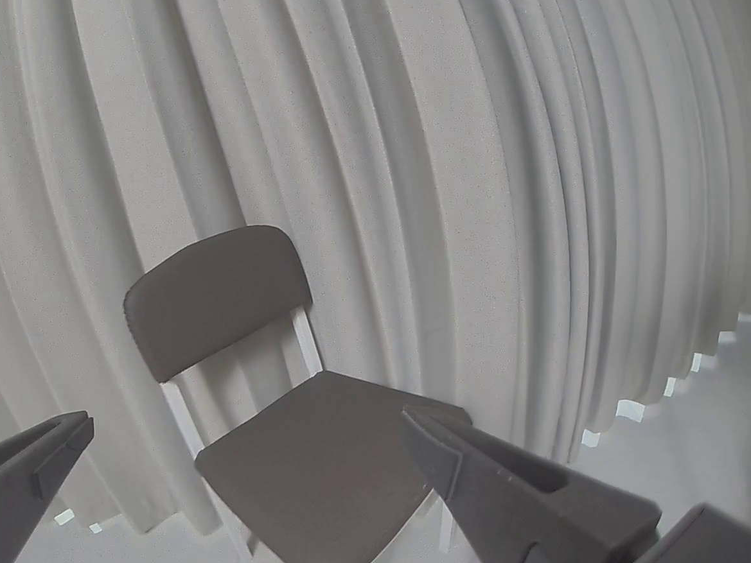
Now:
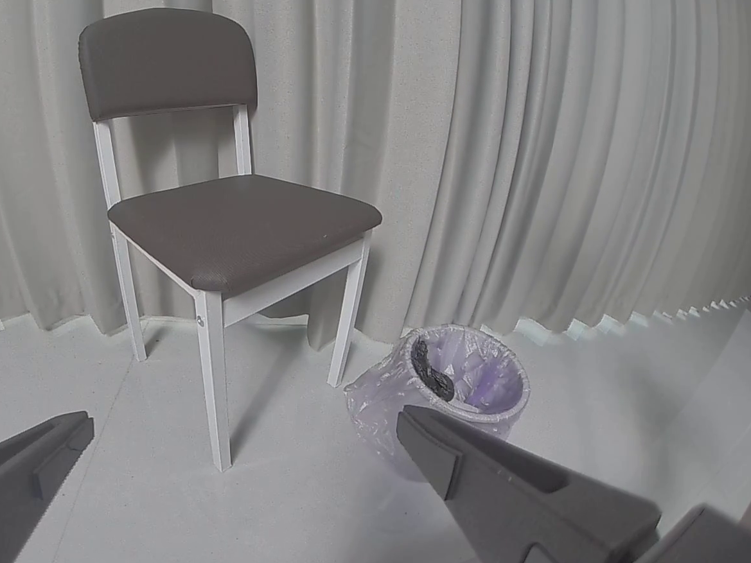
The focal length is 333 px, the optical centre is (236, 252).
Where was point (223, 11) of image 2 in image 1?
[254, 215]
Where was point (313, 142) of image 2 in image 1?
[380, 329]
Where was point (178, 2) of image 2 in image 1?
[207, 218]
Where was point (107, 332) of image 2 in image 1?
[206, 533]
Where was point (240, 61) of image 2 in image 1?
[286, 267]
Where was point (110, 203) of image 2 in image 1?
[192, 451]
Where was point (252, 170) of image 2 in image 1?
[322, 366]
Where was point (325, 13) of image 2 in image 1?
[362, 199]
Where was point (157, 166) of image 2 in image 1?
[226, 384]
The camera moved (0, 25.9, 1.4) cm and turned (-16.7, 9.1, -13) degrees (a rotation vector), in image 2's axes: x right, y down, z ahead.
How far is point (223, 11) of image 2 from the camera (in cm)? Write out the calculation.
Same point in image 1: (254, 215)
Lens distortion: too large to triangulate
Depth ≈ 66.0 cm
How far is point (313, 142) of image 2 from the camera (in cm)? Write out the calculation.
Same point in image 1: (380, 329)
Lens distortion: too large to triangulate
Depth ≈ 71.7 cm
